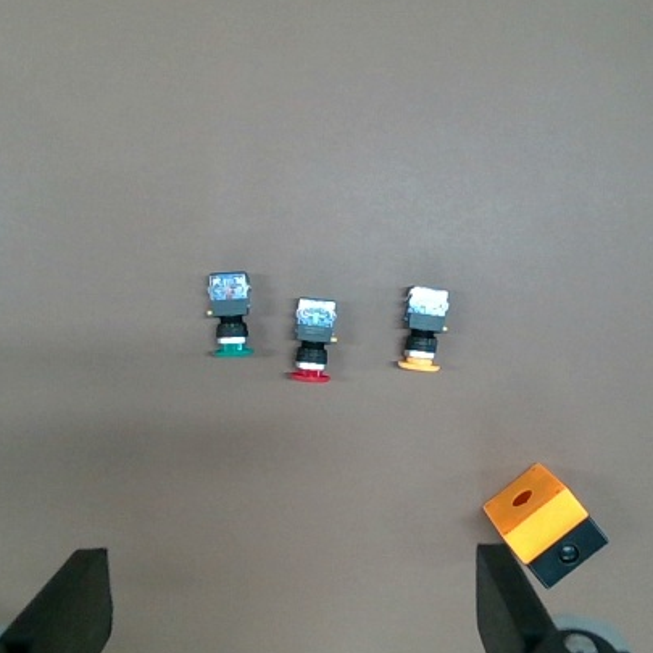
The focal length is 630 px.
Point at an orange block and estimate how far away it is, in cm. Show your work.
Position in the image: (536, 508)
Endpoints: (503, 536), (565, 487)
Span in pixels = √((565 - 503)² + (536 - 487)²) = 79 px
Actual span ≈ 6.9 cm
Depth = focal length × actual span / span in pixels = 630 × 6.9 / 79 = 55.0 cm
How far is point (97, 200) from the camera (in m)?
0.58
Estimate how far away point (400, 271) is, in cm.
59.6
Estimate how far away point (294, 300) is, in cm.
59.7
